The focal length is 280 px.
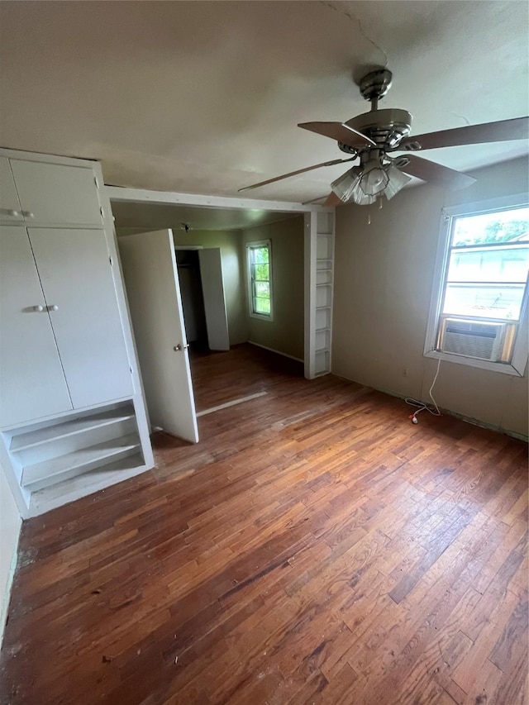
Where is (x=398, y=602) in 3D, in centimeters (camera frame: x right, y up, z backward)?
(69, -129, -142)

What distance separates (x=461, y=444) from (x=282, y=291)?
3.51 m

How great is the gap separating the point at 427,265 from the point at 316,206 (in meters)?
1.57

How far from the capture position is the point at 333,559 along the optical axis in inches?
64.1

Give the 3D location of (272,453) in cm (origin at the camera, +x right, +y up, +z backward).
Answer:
(7, -94, -258)

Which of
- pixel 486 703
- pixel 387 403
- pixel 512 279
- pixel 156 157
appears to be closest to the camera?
pixel 486 703

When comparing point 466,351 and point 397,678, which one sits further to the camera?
point 466,351

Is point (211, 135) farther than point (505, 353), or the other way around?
point (505, 353)

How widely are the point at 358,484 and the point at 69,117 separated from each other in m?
2.89

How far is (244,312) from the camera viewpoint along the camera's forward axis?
20.2 feet

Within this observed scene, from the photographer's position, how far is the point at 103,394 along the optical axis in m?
2.14

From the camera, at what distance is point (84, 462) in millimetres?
2244

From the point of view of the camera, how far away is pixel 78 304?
6.37 ft

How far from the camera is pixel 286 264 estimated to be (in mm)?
4812

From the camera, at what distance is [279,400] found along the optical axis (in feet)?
11.8

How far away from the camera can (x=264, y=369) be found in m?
4.70

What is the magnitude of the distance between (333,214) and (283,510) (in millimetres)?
3632

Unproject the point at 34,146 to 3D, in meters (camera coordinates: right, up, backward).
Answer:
(-1.34, 1.20, -1.60)

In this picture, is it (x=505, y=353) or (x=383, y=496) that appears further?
(x=505, y=353)

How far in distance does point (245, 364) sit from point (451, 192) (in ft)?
11.9

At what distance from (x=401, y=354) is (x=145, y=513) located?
313cm

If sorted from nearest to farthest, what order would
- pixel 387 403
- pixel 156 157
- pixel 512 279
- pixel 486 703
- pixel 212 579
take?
pixel 486 703 → pixel 212 579 → pixel 156 157 → pixel 512 279 → pixel 387 403

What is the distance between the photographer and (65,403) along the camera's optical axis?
2006mm
